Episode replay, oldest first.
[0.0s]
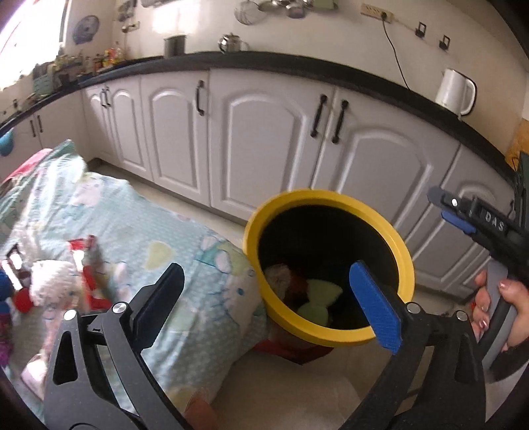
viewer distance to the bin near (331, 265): 44.1 cm
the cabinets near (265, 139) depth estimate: 61.7 cm
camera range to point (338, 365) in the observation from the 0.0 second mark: 53.4 cm
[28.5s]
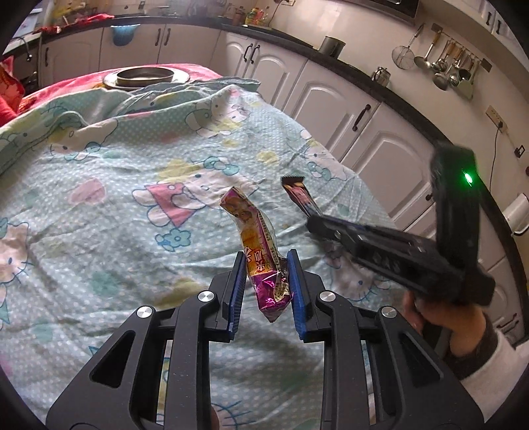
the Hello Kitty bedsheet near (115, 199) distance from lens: 13.7 cm
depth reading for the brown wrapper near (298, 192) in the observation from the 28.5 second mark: 20.8 cm
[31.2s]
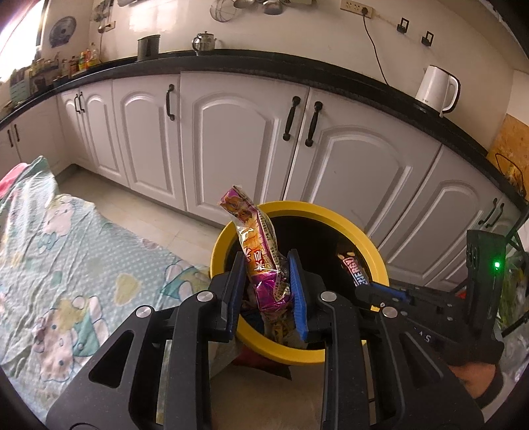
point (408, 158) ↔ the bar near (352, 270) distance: 43.9 cm
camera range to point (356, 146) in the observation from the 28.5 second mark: 73.5 cm
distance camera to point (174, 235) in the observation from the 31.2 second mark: 91.0 cm
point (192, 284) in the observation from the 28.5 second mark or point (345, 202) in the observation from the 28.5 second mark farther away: point (345, 202) in the observation from the 28.5 second mark
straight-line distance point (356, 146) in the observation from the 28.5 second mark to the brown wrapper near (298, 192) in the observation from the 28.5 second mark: 67.2 cm
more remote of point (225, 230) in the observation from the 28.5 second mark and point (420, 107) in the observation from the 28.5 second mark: point (420, 107) in the observation from the 28.5 second mark
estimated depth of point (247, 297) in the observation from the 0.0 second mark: 17.5 cm
